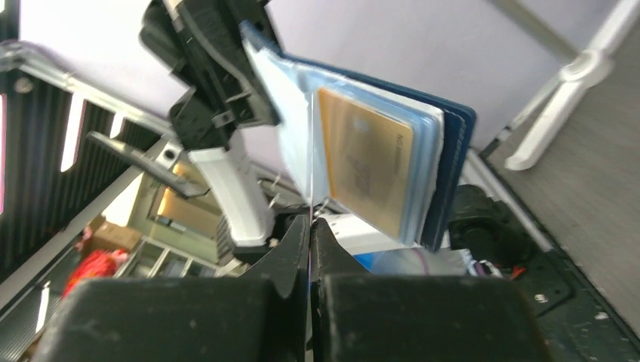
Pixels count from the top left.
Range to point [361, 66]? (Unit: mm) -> about 651 millimeters
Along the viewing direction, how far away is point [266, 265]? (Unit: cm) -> about 8.8 centimeters
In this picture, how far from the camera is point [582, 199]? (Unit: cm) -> about 43.6 centimeters
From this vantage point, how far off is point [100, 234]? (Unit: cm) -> about 359.9 centimeters
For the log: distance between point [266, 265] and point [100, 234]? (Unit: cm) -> about 428.1 centimeters
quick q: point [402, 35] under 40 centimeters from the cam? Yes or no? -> no
